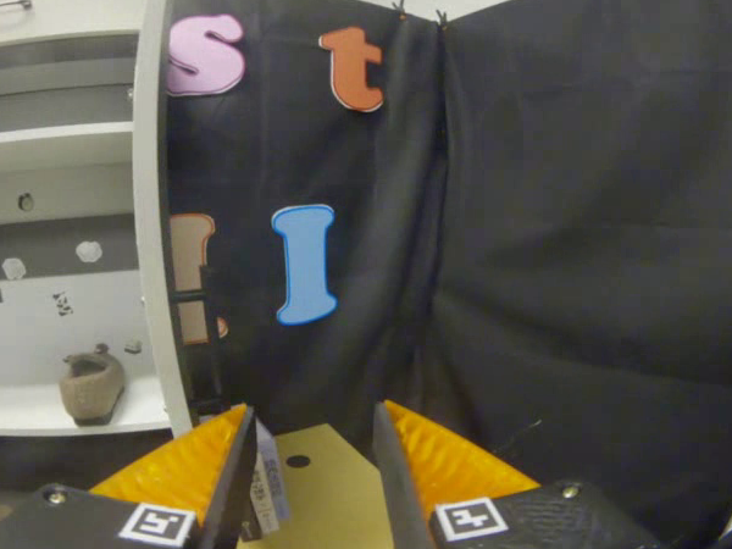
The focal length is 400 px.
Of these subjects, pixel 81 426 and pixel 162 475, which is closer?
pixel 162 475

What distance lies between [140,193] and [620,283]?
829mm

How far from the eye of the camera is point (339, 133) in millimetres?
907

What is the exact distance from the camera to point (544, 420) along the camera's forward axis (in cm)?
83.5

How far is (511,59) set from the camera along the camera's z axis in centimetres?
87.5

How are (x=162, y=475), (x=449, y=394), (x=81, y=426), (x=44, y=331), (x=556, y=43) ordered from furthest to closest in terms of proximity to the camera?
(x=449, y=394) → (x=556, y=43) → (x=44, y=331) → (x=81, y=426) → (x=162, y=475)

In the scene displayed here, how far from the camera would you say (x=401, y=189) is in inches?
39.43

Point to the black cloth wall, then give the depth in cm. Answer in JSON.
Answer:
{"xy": [626, 226], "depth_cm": 67.8}

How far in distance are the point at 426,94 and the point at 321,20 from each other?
15.34 inches

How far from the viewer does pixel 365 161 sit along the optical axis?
3.147ft

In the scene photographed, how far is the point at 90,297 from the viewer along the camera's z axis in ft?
2.015

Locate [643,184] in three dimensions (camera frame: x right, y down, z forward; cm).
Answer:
(57.4, -18.7, 63.7)

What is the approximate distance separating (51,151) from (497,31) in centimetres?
116.1

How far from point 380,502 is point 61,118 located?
108.2cm

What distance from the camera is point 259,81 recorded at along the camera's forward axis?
769 mm

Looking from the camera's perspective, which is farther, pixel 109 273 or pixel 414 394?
pixel 414 394

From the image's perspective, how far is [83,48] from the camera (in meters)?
0.358

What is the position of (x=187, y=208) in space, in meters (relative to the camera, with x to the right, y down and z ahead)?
(-0.363, -0.152, 0.727)
